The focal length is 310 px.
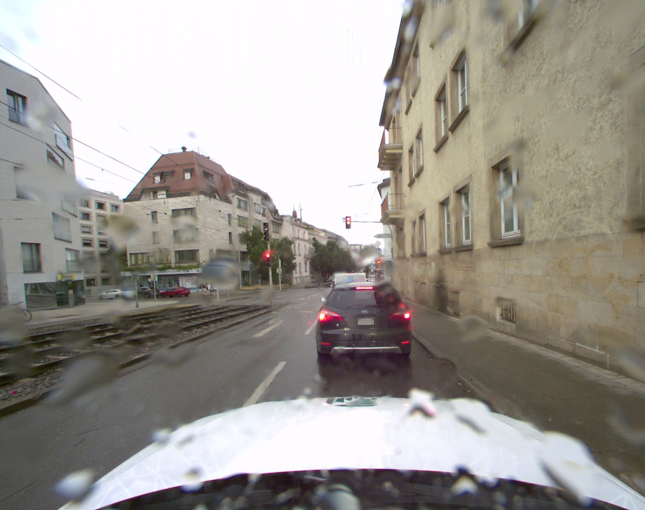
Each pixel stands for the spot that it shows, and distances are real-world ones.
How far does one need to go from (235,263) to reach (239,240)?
5.80 meters

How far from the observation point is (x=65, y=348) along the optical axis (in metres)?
8.52

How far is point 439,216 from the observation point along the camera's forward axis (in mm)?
11573

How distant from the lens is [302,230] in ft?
265

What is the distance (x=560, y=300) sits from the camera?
15.8ft

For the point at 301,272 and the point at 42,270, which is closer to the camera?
the point at 42,270

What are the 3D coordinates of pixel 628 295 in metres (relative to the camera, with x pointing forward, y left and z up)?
(3.58, -3.82, -0.49)

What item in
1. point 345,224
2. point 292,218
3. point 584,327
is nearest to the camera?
point 584,327

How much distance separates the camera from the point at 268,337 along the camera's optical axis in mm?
8525

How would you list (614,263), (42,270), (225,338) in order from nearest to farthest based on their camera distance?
(614,263), (225,338), (42,270)

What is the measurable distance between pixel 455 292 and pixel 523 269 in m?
4.27

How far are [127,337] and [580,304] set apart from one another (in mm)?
11950

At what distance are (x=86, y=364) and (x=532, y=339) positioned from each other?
880 cm

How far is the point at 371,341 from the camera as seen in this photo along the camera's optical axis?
5114 mm

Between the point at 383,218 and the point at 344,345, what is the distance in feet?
53.6

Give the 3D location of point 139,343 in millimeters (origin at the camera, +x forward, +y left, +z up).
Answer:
(8988, 5056, -2446)

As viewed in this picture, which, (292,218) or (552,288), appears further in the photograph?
(292,218)

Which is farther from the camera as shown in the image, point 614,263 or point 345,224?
point 345,224

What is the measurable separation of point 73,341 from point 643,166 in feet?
45.6

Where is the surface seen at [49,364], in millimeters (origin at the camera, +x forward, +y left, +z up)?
(6514, 5375, -2163)

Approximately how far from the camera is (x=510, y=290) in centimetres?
641

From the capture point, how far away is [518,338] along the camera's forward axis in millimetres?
6014

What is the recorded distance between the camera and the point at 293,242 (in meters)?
67.5
